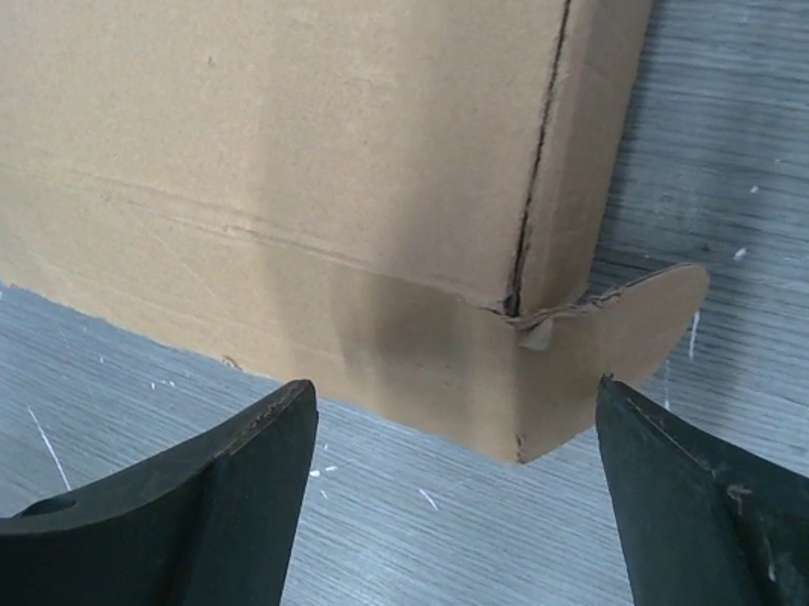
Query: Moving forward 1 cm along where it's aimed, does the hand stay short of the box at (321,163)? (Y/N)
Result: Y
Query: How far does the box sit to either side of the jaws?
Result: left by 3.0 cm
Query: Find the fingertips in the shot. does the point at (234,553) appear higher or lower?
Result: lower
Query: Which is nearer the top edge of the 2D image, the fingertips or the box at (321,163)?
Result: the box at (321,163)
